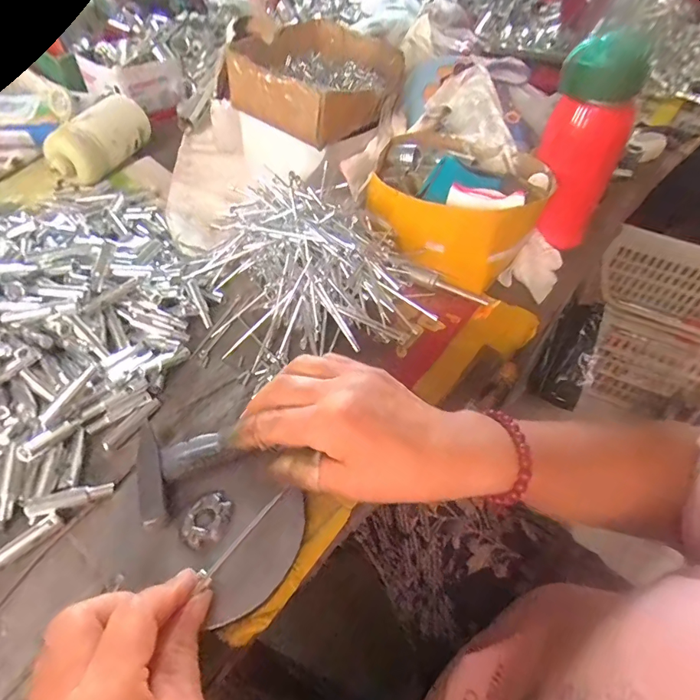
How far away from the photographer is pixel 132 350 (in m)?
0.381

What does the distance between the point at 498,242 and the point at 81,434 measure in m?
0.398

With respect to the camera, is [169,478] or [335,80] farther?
[335,80]

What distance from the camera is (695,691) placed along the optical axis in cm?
19.6

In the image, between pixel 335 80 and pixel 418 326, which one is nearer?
pixel 418 326

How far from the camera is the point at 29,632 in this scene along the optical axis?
0.834 feet

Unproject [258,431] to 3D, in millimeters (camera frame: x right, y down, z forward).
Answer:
(-57, 51, 271)

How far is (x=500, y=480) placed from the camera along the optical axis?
0.271m

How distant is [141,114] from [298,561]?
623mm

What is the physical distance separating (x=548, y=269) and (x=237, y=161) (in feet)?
1.504

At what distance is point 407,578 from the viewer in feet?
1.479

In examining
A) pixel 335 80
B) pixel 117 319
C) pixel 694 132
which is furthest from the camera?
pixel 694 132

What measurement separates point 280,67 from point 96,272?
0.379 meters

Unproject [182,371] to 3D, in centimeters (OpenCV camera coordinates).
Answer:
(-15.0, 1.9, 38.9)

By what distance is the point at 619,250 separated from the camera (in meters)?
1.164

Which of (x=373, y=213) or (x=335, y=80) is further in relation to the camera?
(x=335, y=80)

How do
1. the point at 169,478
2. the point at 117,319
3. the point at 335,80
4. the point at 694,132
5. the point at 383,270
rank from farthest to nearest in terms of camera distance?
the point at 694,132 > the point at 335,80 > the point at 383,270 > the point at 117,319 > the point at 169,478

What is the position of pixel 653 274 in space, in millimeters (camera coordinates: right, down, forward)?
(798, -198, 1140)

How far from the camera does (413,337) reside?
414 mm

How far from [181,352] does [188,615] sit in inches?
8.44

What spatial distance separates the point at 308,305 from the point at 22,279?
23.8 centimetres

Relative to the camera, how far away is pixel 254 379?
37.9cm

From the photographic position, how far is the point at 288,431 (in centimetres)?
26.5
